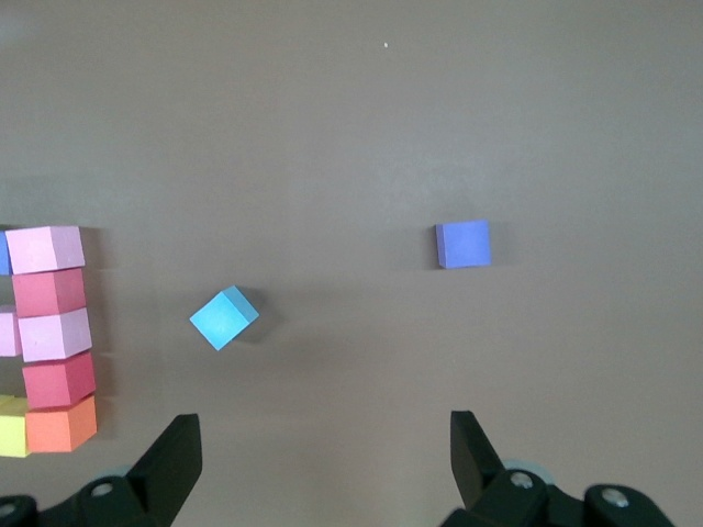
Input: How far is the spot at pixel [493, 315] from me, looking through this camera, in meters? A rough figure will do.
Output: Looks like 0.63 m.
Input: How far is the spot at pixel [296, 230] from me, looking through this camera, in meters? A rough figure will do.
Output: Around 0.62 m.
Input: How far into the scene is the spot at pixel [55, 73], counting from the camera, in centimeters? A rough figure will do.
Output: I'd estimate 61 cm.
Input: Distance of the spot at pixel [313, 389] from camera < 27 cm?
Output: no
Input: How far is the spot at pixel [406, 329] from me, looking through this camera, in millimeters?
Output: That's 634 mm.
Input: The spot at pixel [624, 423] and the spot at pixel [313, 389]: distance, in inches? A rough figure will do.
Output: I get 19 in.
